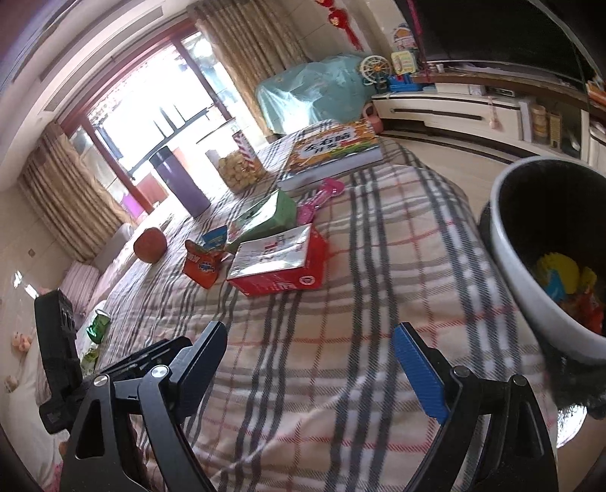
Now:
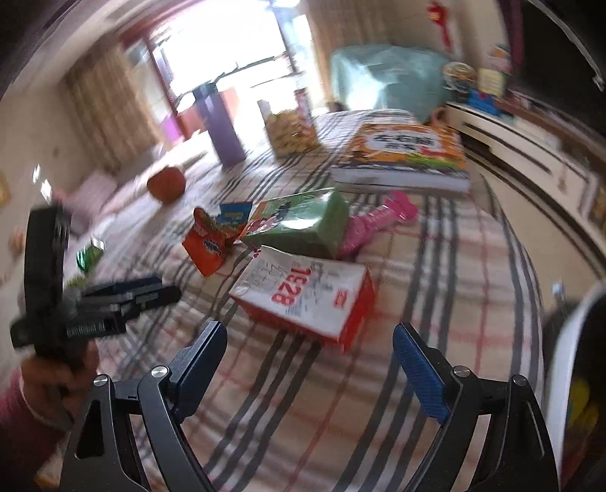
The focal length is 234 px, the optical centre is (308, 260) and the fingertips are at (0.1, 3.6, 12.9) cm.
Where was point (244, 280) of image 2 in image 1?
[235, 266]
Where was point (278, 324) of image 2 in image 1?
[269, 290]
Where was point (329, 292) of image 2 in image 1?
[291, 247]
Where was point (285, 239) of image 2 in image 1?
[256, 233]
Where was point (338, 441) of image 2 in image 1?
[336, 345]
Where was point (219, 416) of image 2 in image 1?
[244, 374]
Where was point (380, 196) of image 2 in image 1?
[318, 188]
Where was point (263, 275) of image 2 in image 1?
[247, 258]
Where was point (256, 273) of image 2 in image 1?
[242, 260]
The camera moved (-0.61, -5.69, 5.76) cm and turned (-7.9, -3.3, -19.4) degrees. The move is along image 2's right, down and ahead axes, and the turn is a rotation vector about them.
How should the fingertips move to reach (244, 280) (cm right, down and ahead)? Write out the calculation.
Same point in image 1: (235, 266)
Lens distortion: small
Without the rotation = (235, 266) rotated by (7.9, 3.3, 19.4) degrees = (256, 212)
Shift in y = 212 - 280 = -68 px
Pixels from centre = 212 - 260 = -48 px
Depth = (focal length * move down - pixels from centre * move ahead) / shift = (234 * (-5.69) - (-48) * 5.76) / (-68) = (-1331.46 - (-276.48)) / (-68) = -1054.98 / (-68) = 15.5 cm
Right of the camera = (x - centre x) * depth / focal length = (244 - 308) * 15.5 / 234 = -4.2 cm
Down from the camera = (y - centre y) * depth / focal length = (280 - 260) * 15.5 / 234 = 1.3 cm
From the fingertips = (right, down, depth) - fingertips = (-4.2, 1.3, 15.5) - (0.1, 3.6, 12.9) = (-4.3, -2.3, 2.6) cm
If I closed now, would that point be between the fingertips? no
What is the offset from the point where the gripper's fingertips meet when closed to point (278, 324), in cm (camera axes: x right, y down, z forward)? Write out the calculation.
Same point in image 1: (269, 290)
Lens distortion: small
Without the rotation = (269, 290) rotated by (7.9, 3.3, 19.4) degrees = (280, 246)
Shift in y = 246 - 324 = -78 px
Pixels from centre = 246 - 260 = -14 px
Depth = (focal length * move down - pixels from centre * move ahead) / shift = (234 * (-5.69) - (-14) * 5.76) / (-78) = (-1331.46 - (-80.64)) / (-78) = -1250.82 / (-78) = 16.0 cm
Right of the camera ~ -2.1 cm
Down from the camera ~ 4.6 cm
From the fingertips = (right, down, depth) - fingertips = (-2.1, 4.6, 16.0) - (0.1, 3.6, 12.9) = (-2.2, 1.0, 3.1) cm
If I closed now, would that point be between the fingertips? no
